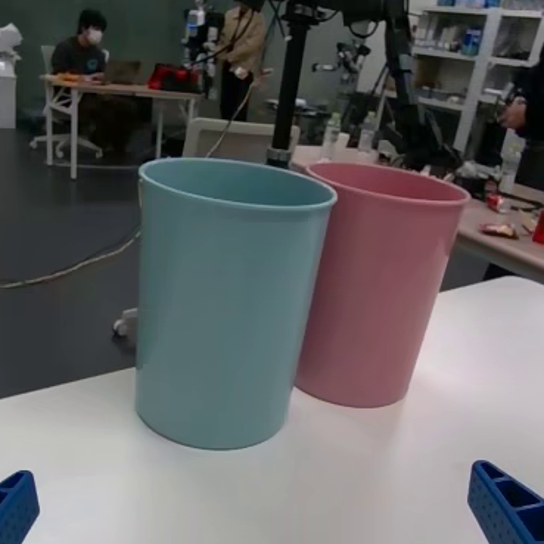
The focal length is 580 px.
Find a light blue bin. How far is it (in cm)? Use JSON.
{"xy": [227, 276], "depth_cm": 43.6}
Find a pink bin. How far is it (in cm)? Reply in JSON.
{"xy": [385, 255], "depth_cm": 52.7}
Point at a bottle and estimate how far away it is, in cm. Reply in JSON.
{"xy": [333, 128], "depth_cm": 264.7}
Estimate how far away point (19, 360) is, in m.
2.185
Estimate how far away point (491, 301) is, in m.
0.947
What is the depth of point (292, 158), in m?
2.587
